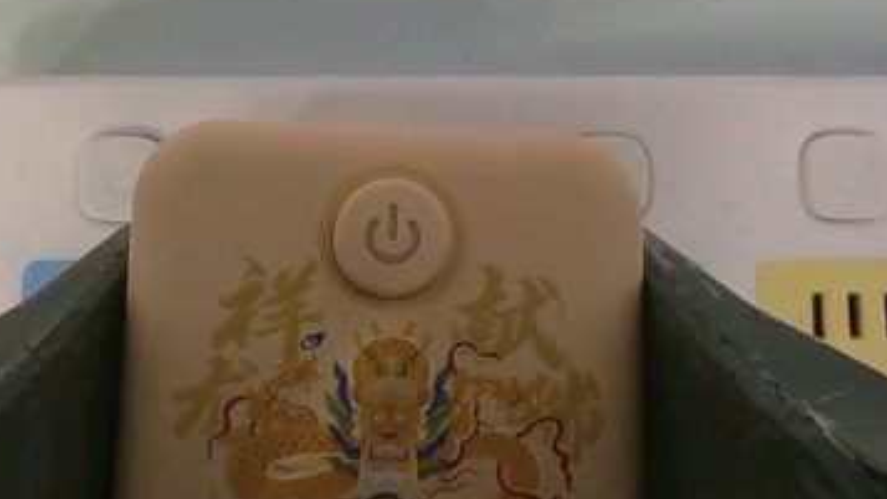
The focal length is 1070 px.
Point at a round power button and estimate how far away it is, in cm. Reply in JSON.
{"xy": [388, 222], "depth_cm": 11.5}
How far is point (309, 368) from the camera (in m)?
0.11
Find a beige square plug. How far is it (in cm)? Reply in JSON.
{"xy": [381, 467], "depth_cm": 10.9}
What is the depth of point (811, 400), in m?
0.08
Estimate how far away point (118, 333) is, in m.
0.11
